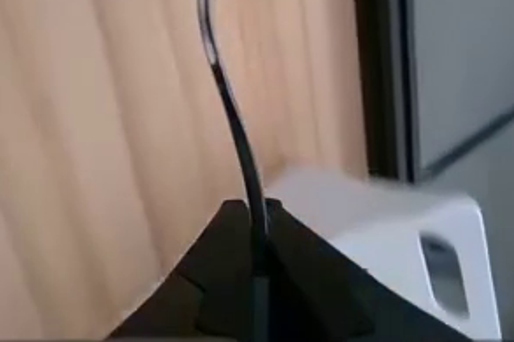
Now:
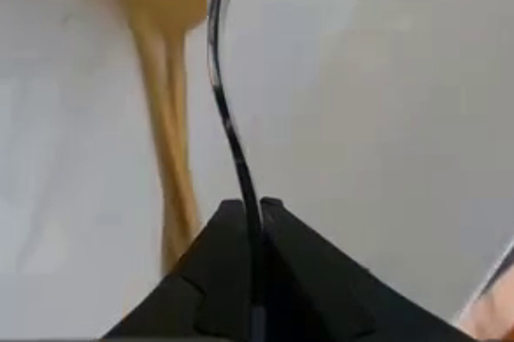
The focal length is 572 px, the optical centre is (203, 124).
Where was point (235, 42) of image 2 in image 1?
hidden
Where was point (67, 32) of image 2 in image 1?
hidden
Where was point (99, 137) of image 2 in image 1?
hidden
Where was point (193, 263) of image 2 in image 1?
on the gripper
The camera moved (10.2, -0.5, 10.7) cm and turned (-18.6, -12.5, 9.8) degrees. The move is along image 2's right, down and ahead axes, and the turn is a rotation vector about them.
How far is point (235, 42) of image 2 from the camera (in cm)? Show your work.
In image 1: hidden, so can't triangulate
Estimated depth ~ 16.9 cm
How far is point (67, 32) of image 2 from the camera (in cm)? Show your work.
In image 1: hidden, so can't triangulate
Estimated depth ~ 14.4 cm
